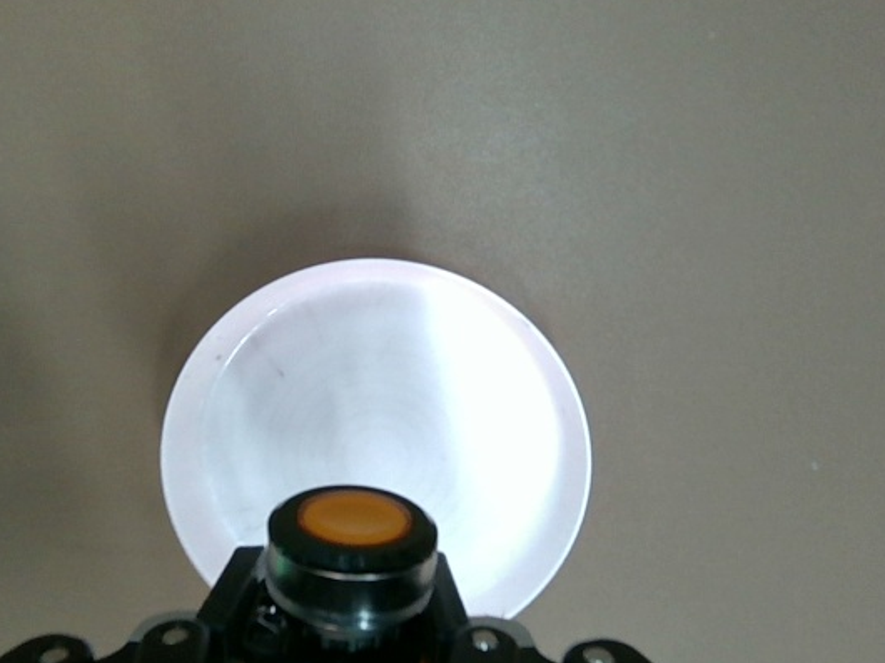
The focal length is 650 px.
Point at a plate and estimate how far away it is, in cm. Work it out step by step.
Location: (386, 374)
Opposite edges: (167, 405), (590, 455)
Size in pixels = √((590 - 167)² + (455 - 405)²) = 426 px
Actual size ≈ 18.3 cm
Distance = focal length · actual size / size in pixels = 650 · 18.3 / 426 = 27.9 cm
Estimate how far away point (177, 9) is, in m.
0.254
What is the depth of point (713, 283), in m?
0.274
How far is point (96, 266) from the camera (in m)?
0.277
